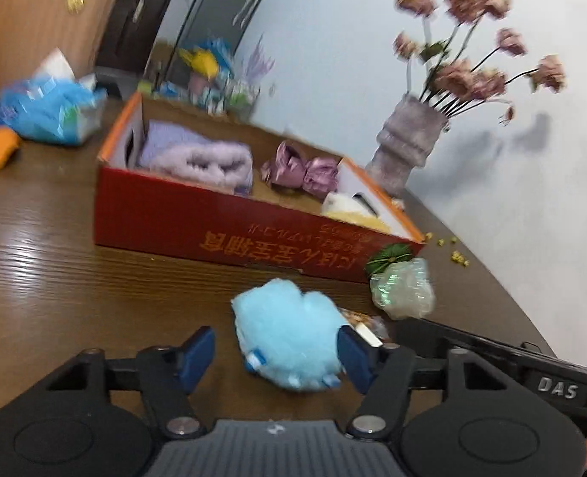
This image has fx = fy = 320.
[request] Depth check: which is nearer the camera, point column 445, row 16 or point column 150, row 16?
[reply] Point column 445, row 16.
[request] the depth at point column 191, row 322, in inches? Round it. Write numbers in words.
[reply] Eight inches.
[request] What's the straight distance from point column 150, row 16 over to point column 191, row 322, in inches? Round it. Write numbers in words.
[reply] One hundred eighty-six inches.
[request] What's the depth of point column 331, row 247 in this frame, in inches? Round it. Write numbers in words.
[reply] Twelve inches.
